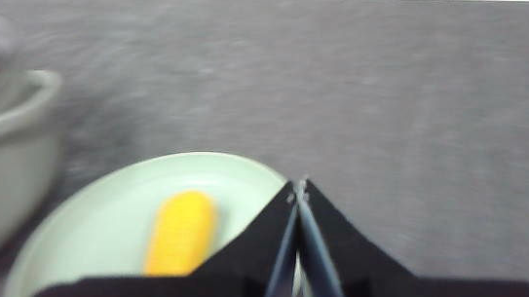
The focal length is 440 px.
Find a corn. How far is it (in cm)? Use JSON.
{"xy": [181, 232], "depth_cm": 30.3}
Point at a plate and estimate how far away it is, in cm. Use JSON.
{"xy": [88, 226], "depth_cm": 34.7}
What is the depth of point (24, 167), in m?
0.320
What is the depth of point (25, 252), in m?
0.309
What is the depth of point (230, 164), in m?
0.387
